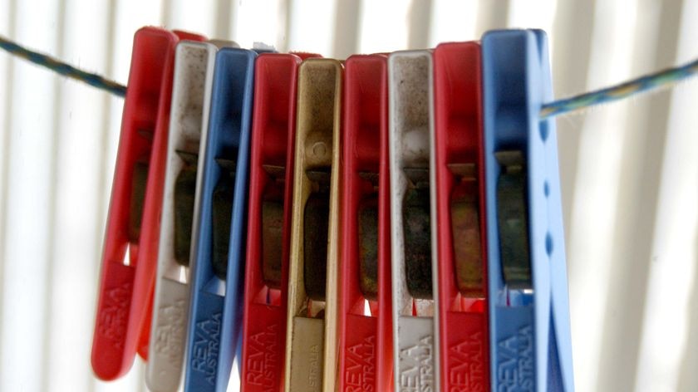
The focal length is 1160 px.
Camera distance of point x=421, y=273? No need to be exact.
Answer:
around 23 centimeters
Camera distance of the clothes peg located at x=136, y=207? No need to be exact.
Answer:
around 25 centimeters
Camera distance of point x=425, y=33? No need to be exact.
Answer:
around 29 centimeters
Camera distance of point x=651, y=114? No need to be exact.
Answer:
around 26 centimeters
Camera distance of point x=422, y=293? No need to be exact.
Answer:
around 23 centimeters
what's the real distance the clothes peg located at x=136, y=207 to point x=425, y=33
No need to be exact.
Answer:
around 9 centimeters
